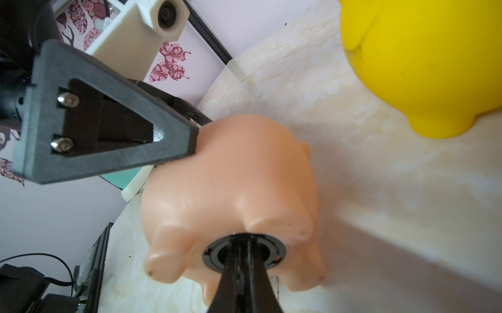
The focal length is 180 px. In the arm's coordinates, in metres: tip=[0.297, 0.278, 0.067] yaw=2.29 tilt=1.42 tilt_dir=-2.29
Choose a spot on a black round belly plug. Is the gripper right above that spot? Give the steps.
Black round belly plug: pixel (277, 252)
Where the gripper would land: (245, 250)
Offset right in the image ≈ 0.015 m
Offset up in the image ≈ -0.003 m
Image right, in the arm's axes = (cos(yaw), sin(yaw)) = (cos(2.29), sin(2.29)) = (-0.659, 0.752)
Image up, in the arm's axes = (-sin(yaw), cos(yaw)) = (-0.752, -0.659)
Move = offset right * image right + offset up * image up = 0.015 * (-0.659, 0.752) + (-0.003) * (-0.752, -0.659) = (-0.008, 0.013) m
Target = tip + move = (0.297, 0.278) + (-0.008, 0.013) = (0.289, 0.291) m
Distance to move = sqrt((-0.008)^2 + 0.013^2) = 0.015 m
Lined up (within 0.02 m)? 0.015 < 0.02, so yes
